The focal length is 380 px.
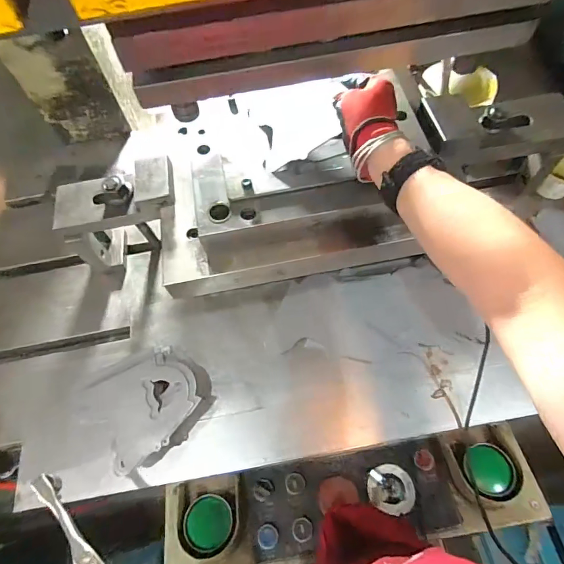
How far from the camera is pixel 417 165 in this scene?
1.157ft

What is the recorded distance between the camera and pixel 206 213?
18.80 inches

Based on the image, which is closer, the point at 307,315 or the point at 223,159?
the point at 223,159

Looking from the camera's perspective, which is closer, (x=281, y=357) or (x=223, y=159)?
(x=223, y=159)

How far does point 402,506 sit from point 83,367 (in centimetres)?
52.0

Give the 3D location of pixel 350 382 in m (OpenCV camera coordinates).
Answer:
(0.101, 0.150, 0.572)

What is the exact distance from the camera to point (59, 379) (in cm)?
57.0

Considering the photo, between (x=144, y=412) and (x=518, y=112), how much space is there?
2.314 feet

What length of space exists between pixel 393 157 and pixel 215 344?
388mm

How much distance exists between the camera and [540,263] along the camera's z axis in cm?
27.2

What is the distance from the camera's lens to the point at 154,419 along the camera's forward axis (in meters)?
0.51

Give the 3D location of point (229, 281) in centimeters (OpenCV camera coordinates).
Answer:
(-7.0, 0.0, 51.2)

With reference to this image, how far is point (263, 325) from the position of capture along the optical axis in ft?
1.99

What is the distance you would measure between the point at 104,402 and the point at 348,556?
0.37m

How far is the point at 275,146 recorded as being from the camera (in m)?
0.51

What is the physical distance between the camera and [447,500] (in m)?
0.55

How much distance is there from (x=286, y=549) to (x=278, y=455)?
5.06 inches

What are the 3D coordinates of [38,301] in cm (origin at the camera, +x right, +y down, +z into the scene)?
(-42.4, 3.4, 66.7)

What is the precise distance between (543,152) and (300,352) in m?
0.52

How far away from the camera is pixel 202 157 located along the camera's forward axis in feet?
1.70
